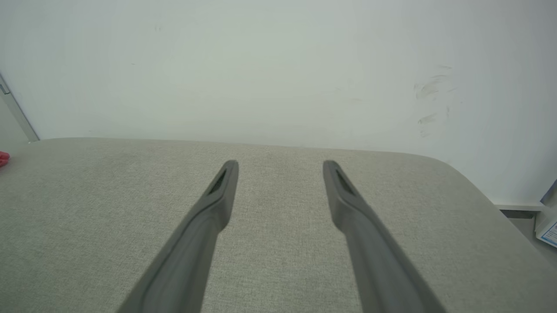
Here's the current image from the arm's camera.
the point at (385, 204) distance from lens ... 0.327 m.
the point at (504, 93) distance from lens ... 0.545 m.
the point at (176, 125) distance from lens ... 0.707 m.
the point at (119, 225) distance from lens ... 0.285 m.
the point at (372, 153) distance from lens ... 0.480 m.
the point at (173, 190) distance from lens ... 0.347 m.
